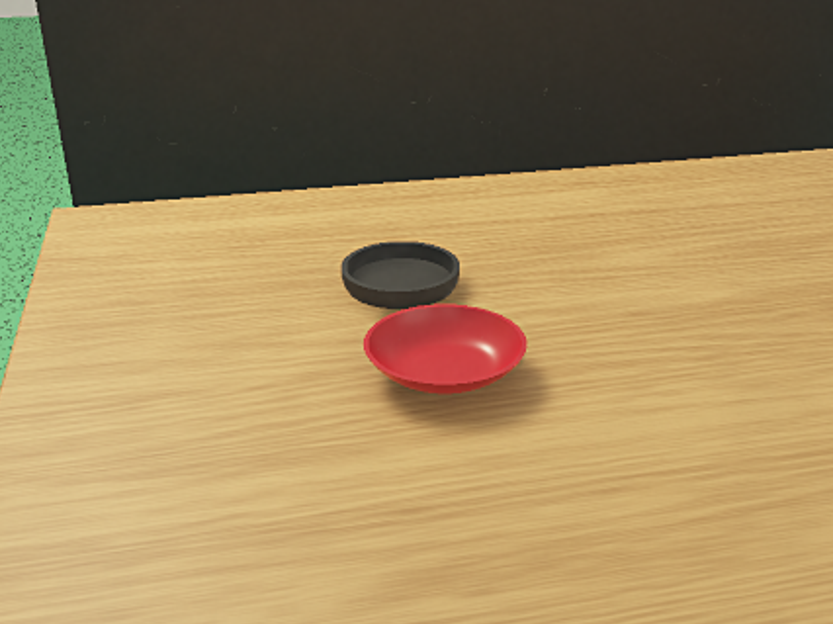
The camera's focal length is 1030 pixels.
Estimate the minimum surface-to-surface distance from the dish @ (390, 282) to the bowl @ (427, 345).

About 34 millimeters.

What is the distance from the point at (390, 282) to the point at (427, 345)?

About 95 millimeters.

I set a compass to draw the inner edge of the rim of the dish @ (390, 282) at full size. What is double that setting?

About 76 millimeters.

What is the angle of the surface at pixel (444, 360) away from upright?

About 90 degrees.

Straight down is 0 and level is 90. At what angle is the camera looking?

About 62 degrees.

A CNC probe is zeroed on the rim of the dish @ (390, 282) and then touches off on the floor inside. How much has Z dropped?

About 11 millimeters.

